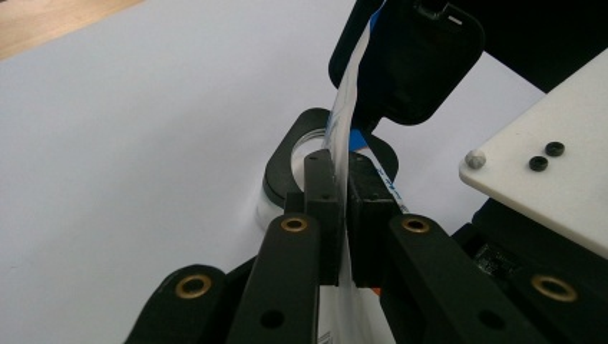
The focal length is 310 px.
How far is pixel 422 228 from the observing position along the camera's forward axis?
0.244 feet

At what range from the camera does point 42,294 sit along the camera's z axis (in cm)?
19.8

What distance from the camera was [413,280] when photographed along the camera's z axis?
61mm

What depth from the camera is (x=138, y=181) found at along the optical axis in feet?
0.799

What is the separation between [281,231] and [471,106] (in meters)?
0.366

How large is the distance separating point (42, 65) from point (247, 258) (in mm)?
248

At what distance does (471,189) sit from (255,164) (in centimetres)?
21.5

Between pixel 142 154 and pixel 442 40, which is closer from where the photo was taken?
pixel 442 40

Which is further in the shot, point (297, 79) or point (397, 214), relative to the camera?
point (297, 79)

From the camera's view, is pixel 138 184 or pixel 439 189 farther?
pixel 439 189

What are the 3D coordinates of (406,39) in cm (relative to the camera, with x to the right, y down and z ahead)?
(5.7, -7.4, 17.3)

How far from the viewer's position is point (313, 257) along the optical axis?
6.5 cm

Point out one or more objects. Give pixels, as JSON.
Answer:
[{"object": "film", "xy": [344, 122]}, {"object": "black-rimmed round container", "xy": [316, 146]}]

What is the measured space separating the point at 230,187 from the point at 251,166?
0.086ft

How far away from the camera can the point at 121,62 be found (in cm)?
29.0

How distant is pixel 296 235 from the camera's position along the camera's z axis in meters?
0.072

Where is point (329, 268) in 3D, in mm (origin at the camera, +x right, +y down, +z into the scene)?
(7, 26, 84)

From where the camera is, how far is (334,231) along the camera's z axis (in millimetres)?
83
